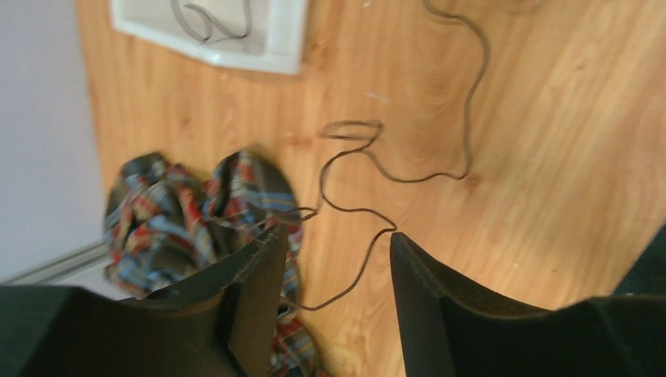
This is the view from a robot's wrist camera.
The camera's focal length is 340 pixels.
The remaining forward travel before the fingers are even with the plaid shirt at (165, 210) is 16 cm.
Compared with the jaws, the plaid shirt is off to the left.
